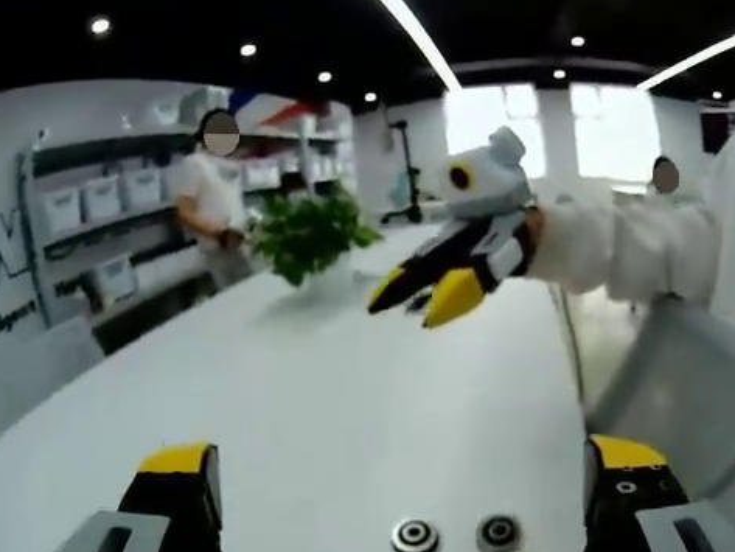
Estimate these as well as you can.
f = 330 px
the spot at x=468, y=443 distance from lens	0.348m
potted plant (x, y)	x=303, y=234
